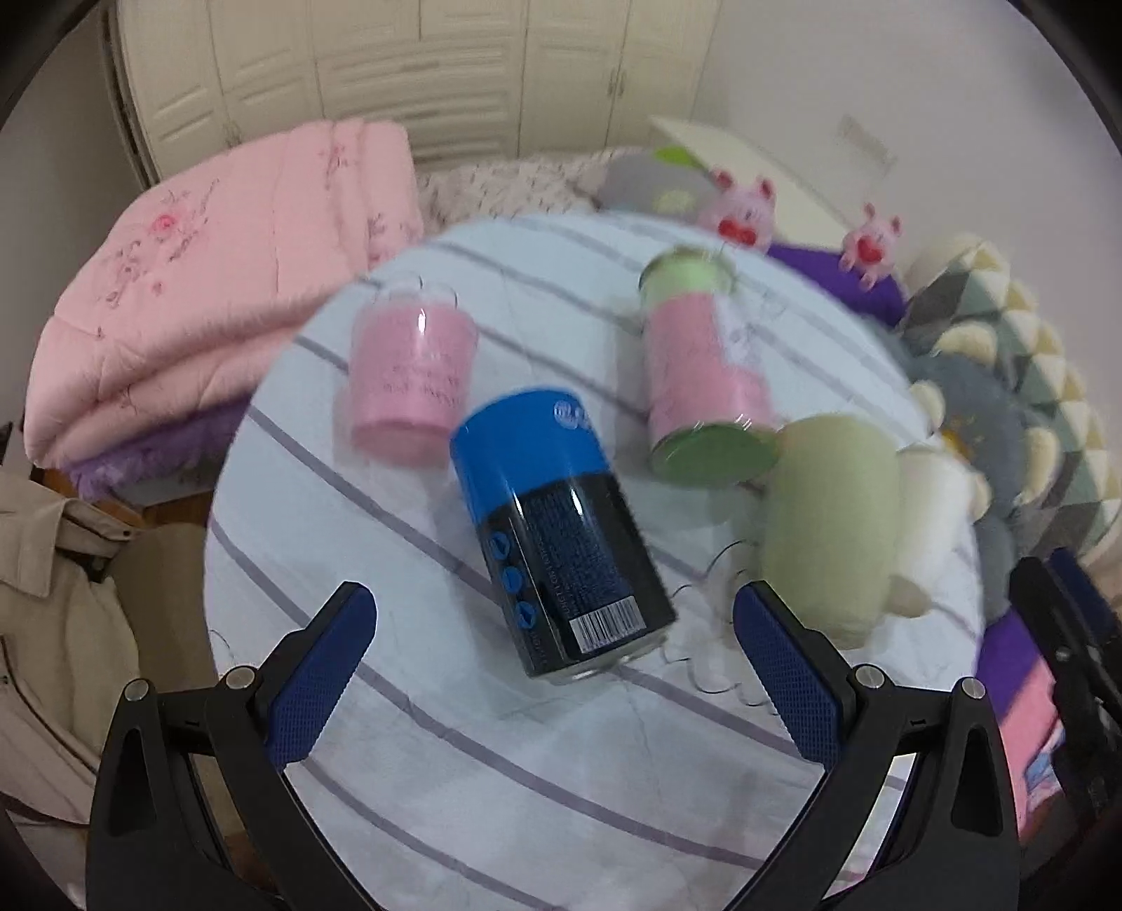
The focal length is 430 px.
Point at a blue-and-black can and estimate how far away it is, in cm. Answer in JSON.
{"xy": [562, 533], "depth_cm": 14.7}
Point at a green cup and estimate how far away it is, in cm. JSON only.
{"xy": [828, 526], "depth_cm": 16.0}
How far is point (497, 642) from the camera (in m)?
0.18
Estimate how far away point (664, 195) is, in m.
0.89
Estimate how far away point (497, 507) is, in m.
0.16
